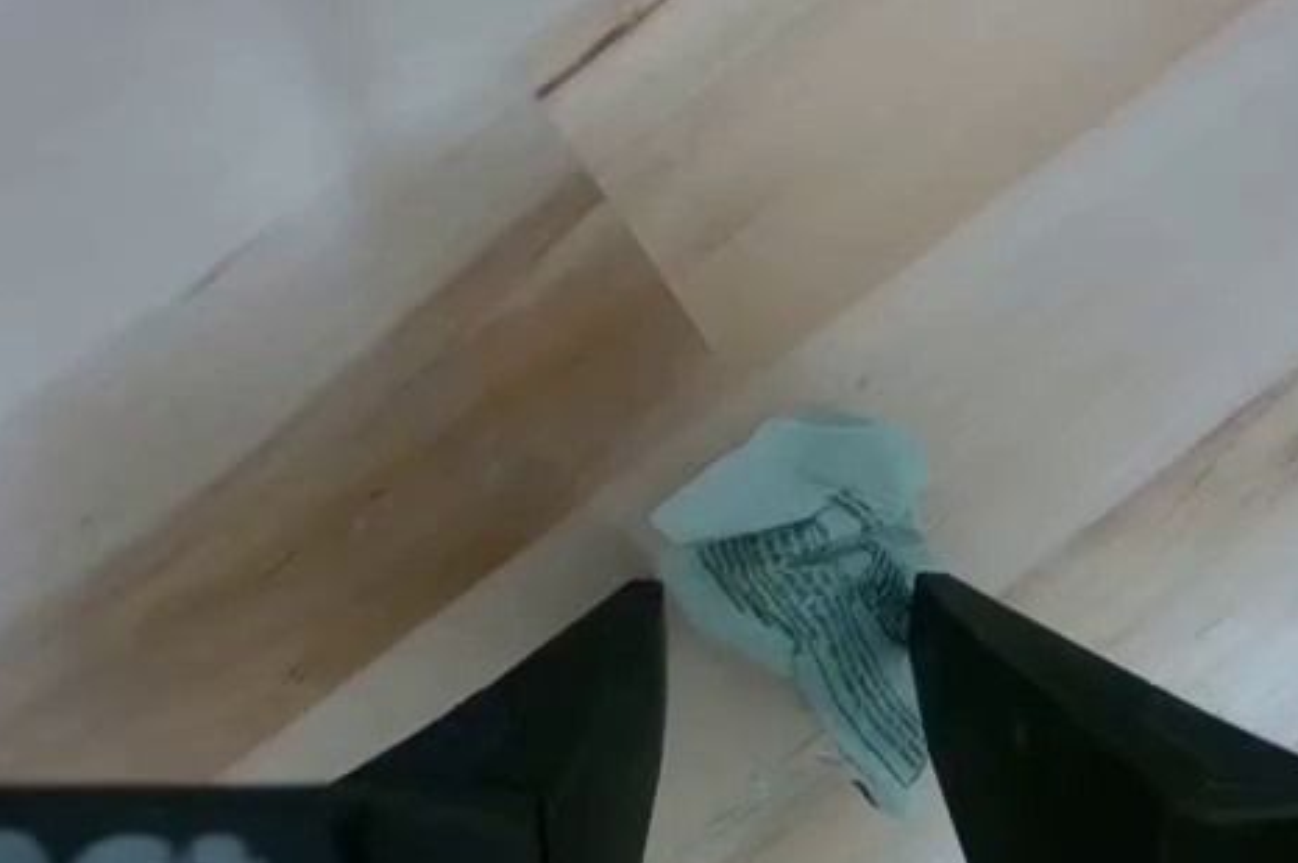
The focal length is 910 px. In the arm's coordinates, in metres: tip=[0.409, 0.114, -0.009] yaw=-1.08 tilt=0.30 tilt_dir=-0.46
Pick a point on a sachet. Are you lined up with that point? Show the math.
Sachet: pixel (806, 588)
Spot straight below the gripper: (795, 618)
Offset right in the image ≈ 0.000 m
Offset up in the image ≈ 0.006 m
Image right, in the arm's axes = (cos(yaw), sin(yaw)) = (cos(-1.08), sin(-1.08)) = (0.471, -0.882)
Image up, in the arm's axes = (-sin(yaw), cos(yaw)) = (0.882, 0.471)
Move = offset right · image right + offset up · image up = 0.000 · (0.471, -0.882) + 0.006 · (0.882, 0.471) = (0.005, 0.003) m
Target = tip + move = (0.409, 0.114) + (0.005, 0.003) = (0.414, 0.117) m
Length of the move = √(0.005² + 0.003²) = 0.006 m
Lined up (within 0.02 m)? 0.006 < 0.02, so yes
